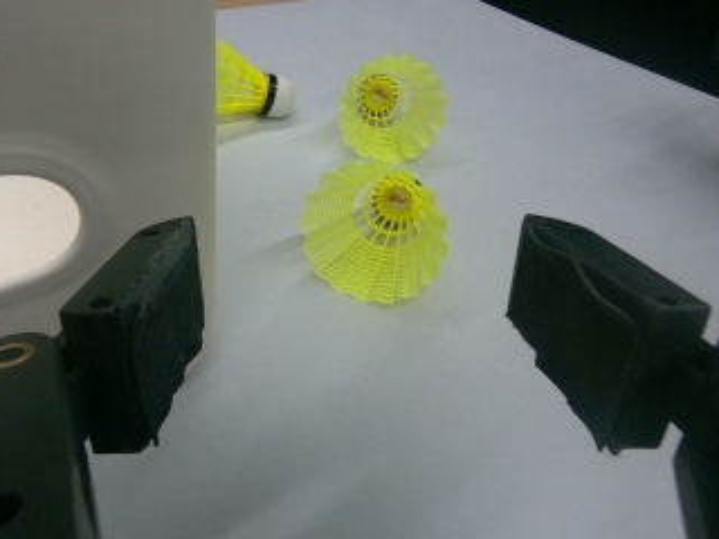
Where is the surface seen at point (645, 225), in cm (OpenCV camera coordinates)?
(18.1, -2.8, 32.2)

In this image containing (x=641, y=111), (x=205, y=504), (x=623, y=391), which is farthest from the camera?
(x=641, y=111)

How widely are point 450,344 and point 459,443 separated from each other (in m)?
0.047

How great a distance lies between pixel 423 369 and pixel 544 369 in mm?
116

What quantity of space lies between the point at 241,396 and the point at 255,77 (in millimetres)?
213

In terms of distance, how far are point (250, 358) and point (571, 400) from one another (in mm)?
136

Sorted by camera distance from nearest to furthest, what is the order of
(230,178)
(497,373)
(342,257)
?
(497,373), (342,257), (230,178)

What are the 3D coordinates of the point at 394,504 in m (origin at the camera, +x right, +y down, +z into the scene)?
(0.012, 0.081, 0.168)

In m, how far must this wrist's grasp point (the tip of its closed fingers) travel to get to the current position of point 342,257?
0.131

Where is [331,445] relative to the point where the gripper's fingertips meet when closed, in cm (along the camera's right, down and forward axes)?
(-0.7, 6.9, 7.0)

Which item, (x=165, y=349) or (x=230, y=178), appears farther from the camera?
(x=230, y=178)

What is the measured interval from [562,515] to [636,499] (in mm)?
32

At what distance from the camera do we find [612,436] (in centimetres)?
8.1

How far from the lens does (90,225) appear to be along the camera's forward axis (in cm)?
10.0

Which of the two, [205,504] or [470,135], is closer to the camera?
[205,504]

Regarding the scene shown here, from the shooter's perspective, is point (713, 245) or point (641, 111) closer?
point (713, 245)

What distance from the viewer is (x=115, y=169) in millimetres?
98

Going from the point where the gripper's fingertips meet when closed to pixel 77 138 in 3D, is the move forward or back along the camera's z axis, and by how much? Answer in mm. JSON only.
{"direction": "back", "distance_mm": 19}

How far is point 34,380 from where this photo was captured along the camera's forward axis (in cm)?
6.1

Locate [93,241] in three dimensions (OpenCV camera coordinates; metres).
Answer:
(-0.058, -0.006, 0.103)

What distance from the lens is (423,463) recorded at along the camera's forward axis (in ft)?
0.592

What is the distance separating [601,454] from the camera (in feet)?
0.646

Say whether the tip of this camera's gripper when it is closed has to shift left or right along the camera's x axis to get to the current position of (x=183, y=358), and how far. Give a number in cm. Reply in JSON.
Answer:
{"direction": "left", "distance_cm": 3.0}

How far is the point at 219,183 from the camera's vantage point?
0.900 feet

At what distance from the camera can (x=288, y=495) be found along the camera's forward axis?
16.3cm

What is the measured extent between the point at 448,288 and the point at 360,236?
0.051 m

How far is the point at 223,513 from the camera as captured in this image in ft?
0.507
